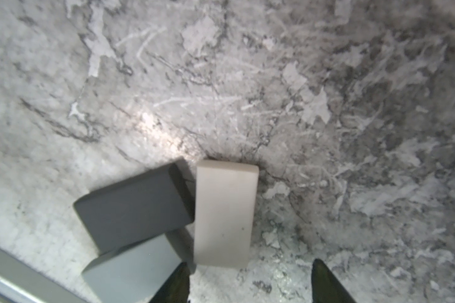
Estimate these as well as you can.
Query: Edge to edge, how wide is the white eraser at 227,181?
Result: 25 mm
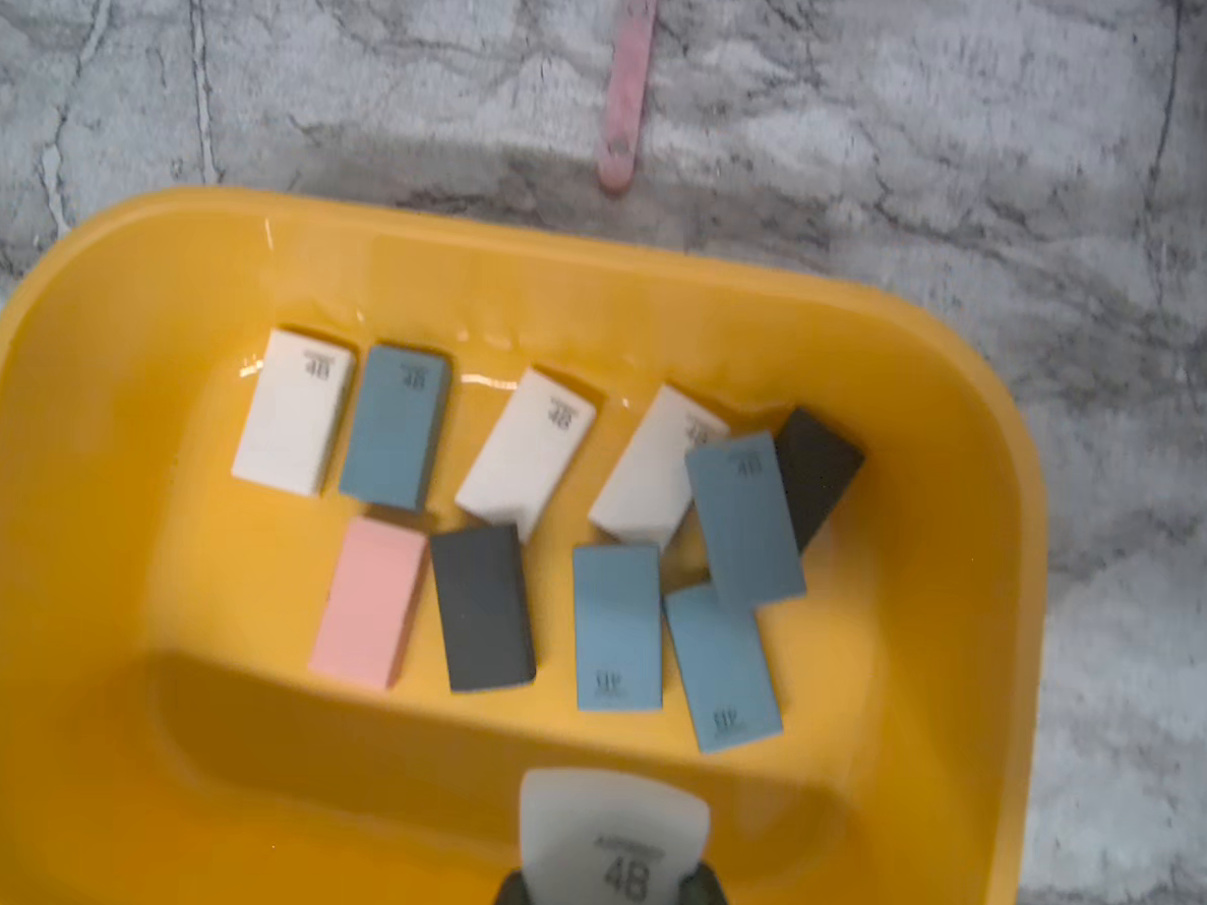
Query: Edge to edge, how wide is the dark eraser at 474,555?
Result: 25 mm
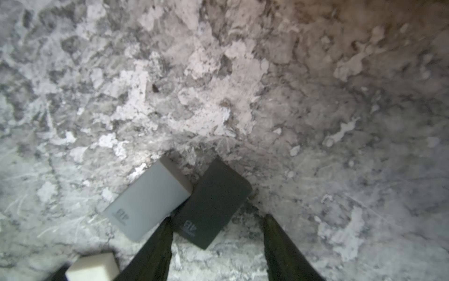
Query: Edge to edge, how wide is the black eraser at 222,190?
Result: 25 mm
